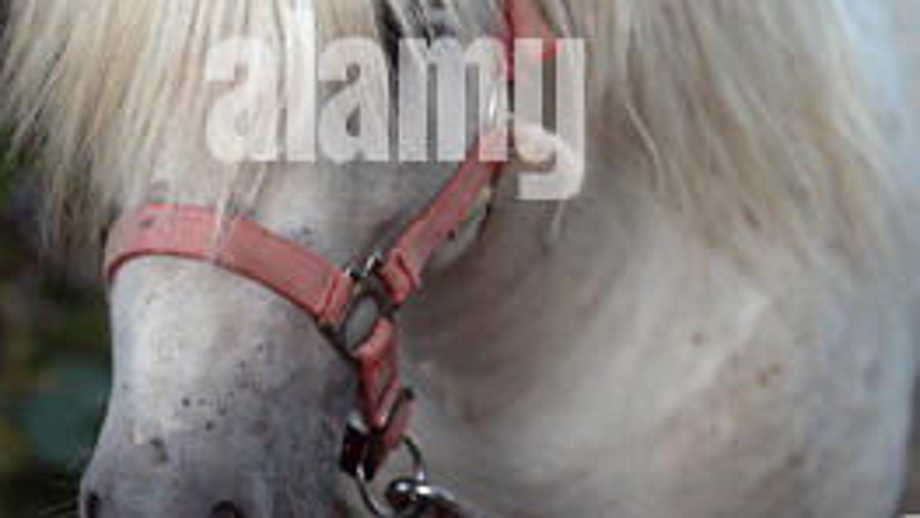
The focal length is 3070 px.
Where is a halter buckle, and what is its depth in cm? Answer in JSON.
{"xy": [355, 302], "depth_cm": 118.2}
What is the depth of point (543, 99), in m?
1.28
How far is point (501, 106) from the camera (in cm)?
123.3
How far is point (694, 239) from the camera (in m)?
1.37
